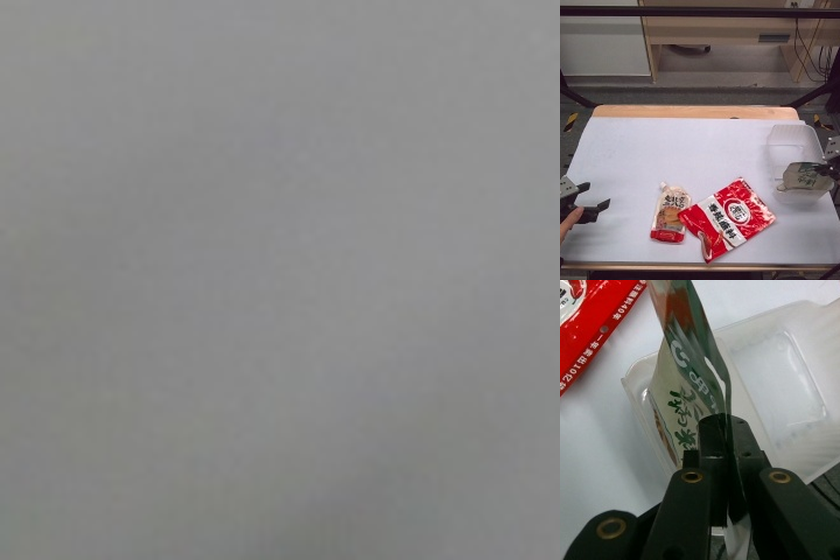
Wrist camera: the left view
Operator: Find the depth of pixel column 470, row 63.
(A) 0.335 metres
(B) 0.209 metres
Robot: B
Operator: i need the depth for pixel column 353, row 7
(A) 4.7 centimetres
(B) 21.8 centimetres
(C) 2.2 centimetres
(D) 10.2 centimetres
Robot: B
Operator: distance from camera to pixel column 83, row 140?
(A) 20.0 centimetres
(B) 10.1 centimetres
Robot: A
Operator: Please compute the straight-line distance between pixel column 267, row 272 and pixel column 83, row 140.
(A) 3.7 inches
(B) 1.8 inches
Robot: B
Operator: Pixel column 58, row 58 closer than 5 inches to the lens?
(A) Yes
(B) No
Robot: B
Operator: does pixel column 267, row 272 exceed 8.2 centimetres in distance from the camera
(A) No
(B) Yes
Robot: B
